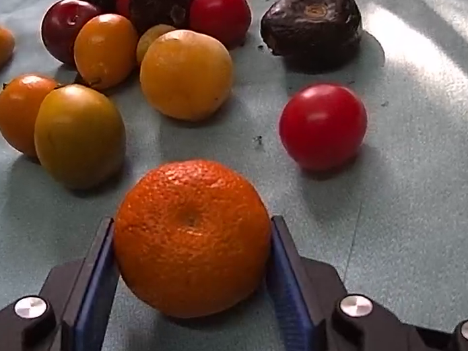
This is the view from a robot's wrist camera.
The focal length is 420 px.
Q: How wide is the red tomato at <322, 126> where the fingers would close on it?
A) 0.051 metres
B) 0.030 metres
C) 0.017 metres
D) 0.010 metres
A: B)
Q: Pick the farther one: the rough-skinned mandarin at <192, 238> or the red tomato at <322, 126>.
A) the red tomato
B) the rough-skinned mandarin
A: A)
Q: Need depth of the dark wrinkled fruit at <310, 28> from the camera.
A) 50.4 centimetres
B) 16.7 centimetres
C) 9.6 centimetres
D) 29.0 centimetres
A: B)
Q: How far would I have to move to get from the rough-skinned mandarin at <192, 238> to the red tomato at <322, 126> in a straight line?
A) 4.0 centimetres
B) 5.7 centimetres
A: B)
